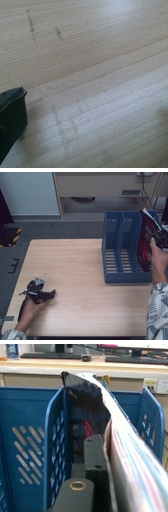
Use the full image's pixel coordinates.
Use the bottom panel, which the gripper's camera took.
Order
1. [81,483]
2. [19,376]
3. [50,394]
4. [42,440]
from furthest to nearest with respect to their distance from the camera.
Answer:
[19,376] → [42,440] → [50,394] → [81,483]

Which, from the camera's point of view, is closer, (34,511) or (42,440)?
(42,440)

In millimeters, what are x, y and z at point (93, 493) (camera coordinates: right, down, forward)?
(3, 22, 67)

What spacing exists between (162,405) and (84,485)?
1.349 m

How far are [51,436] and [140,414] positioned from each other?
105 millimetres

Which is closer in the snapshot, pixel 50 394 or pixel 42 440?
pixel 50 394

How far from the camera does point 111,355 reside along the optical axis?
167.4 cm

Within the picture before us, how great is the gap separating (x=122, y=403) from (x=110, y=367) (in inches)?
43.46

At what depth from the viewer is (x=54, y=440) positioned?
0.585 ft

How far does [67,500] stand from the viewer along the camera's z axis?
6.3 centimetres

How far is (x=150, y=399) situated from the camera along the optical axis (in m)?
0.185

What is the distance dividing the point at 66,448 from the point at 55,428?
0.165 ft

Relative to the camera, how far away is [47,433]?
15.4cm

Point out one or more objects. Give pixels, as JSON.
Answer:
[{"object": "magazine", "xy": [133, 468]}]

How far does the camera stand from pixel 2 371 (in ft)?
4.367

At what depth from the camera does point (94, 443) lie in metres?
0.101

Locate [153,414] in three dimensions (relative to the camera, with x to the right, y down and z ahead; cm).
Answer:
(5.7, -1.1, 17.3)

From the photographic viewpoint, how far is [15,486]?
286 mm
